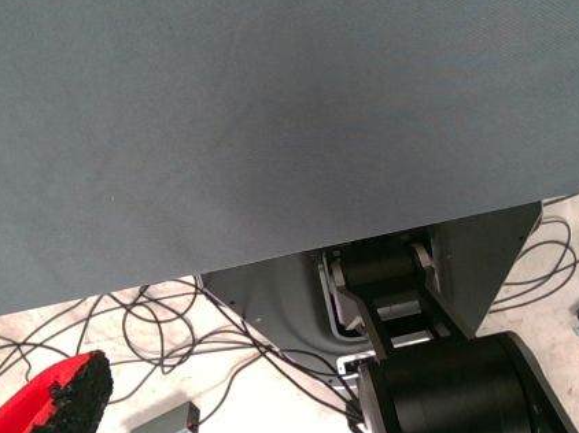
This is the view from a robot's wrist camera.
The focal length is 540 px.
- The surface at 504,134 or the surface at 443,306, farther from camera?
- The surface at 443,306.
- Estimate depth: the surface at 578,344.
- 1383 millimeters.
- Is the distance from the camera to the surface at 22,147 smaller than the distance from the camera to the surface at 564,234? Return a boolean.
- True
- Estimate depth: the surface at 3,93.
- 208 millimeters.
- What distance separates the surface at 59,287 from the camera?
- 247 millimeters.
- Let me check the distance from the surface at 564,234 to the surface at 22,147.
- 1277 millimeters.
